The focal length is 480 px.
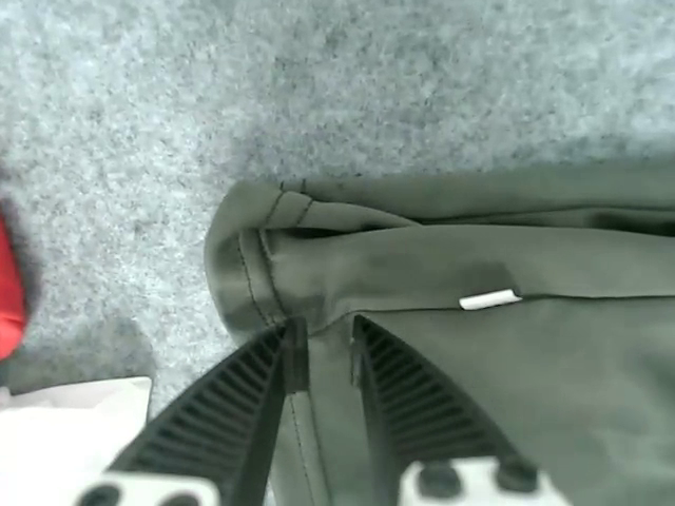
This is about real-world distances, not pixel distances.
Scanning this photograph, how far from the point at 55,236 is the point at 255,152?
0.242ft

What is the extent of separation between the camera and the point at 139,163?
0.156 metres

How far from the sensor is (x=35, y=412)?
0.151 meters

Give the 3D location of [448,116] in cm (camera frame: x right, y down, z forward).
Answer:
(3.8, -4.2, 15.3)

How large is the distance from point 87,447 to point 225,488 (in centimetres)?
10.9

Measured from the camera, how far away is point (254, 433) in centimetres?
9.1

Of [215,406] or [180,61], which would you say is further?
[180,61]

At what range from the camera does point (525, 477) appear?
76 mm

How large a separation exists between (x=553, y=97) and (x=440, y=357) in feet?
0.290

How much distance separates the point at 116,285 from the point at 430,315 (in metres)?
0.107

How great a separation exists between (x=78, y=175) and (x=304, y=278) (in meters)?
0.081

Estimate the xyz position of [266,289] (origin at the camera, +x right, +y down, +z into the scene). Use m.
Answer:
(-0.020, 0.013, 0.153)

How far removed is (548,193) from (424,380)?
81 mm

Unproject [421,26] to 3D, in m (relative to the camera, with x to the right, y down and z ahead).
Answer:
(0.028, -0.067, 0.146)

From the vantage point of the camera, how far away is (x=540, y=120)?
0.502 ft

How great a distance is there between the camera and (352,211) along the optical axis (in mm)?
147

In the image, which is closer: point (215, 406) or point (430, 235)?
point (215, 406)

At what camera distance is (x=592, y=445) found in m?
0.148

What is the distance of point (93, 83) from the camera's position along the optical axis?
14.9 centimetres

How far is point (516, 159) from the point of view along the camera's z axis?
156 millimetres
